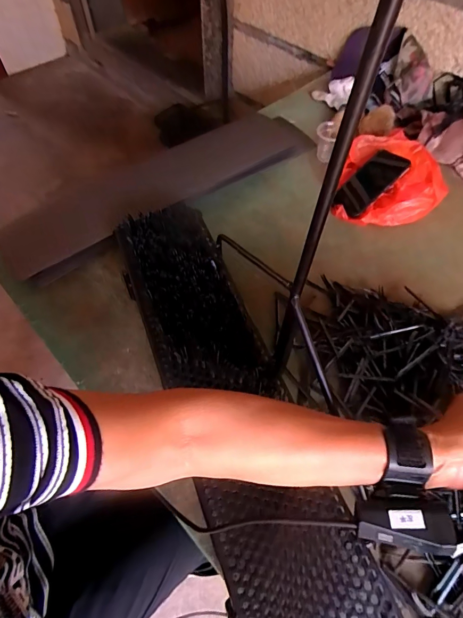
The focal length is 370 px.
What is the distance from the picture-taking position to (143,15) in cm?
227.3

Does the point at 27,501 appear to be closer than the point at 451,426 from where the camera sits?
Yes

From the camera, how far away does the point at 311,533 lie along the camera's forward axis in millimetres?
373

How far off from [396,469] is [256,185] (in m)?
0.610

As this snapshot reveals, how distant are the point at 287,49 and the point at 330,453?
1.321 metres

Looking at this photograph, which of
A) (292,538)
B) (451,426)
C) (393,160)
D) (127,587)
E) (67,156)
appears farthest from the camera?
(67,156)

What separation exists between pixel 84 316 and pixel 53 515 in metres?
0.281

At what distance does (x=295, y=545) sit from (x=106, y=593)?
0.233 m

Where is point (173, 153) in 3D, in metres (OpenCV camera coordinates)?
(-0.122, -0.325, 0.767)

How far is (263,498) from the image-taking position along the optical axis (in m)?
0.390

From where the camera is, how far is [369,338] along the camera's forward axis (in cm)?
54.9

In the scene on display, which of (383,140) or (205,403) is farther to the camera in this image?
(383,140)

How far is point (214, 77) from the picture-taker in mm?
1416

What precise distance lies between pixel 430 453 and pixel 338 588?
17.1 cm

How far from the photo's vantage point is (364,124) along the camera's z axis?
0.868 m

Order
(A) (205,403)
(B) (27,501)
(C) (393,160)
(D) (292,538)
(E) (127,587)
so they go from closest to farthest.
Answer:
1. (B) (27,501)
2. (A) (205,403)
3. (D) (292,538)
4. (E) (127,587)
5. (C) (393,160)

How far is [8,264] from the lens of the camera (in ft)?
1.975

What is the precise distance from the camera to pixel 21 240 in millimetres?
611

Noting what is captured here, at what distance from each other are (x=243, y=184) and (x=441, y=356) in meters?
0.490

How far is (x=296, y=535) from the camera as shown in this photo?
1.221 feet

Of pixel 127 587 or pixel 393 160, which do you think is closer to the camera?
pixel 127 587

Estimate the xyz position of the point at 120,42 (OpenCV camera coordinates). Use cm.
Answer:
(-53.0, -127.1, 174.7)

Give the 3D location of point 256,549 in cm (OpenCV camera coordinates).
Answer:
(2.5, 23.8, 36.3)
